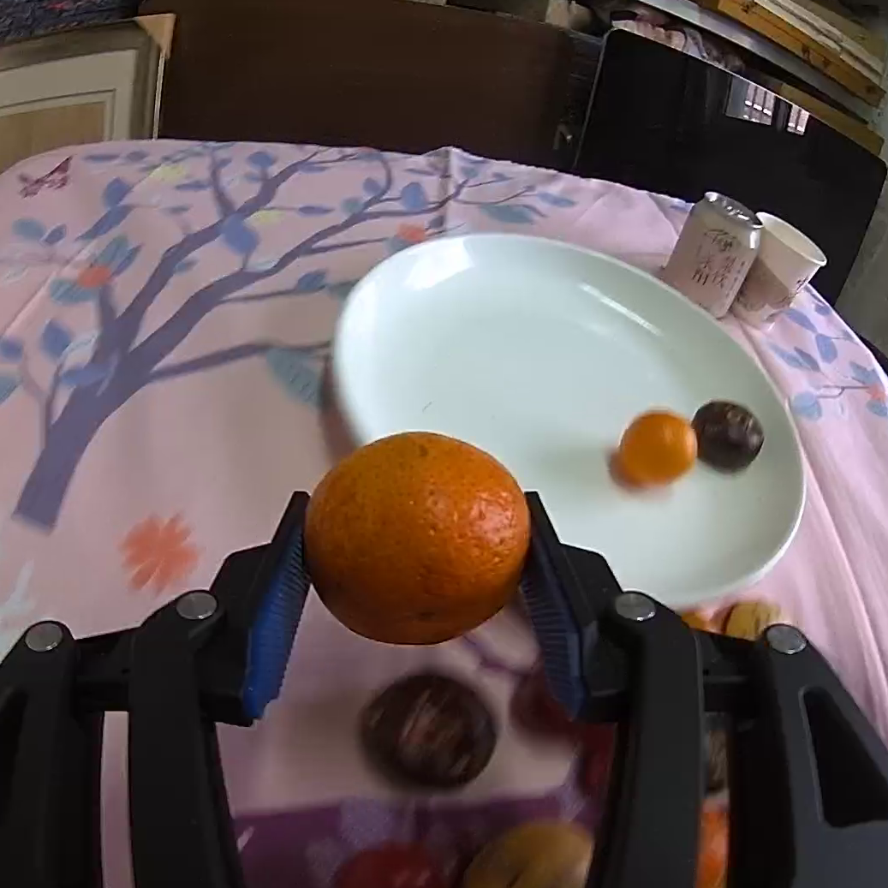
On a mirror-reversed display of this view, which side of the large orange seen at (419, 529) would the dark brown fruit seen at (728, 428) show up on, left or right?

Left.

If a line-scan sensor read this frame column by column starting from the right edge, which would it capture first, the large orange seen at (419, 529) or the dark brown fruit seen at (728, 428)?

The dark brown fruit.

